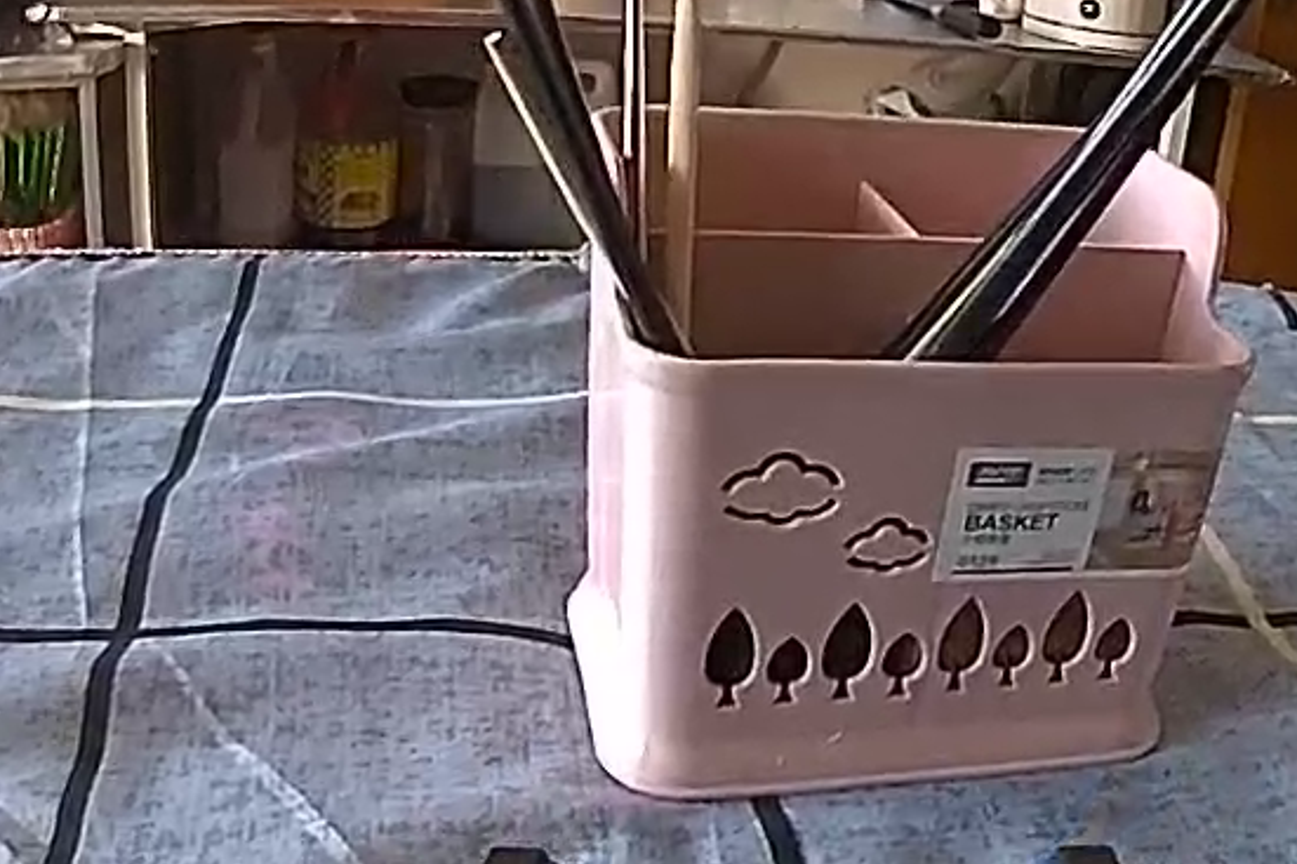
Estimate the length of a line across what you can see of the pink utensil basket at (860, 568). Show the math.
Physical size ~ 17.3 cm
Edges: (887, 779), (934, 121)
Size in pixels = sqrt((934 - 887)**2 + (779 - 121)**2) = 660 px
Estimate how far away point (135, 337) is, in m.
0.53
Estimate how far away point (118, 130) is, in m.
1.18
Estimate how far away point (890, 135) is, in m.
0.38
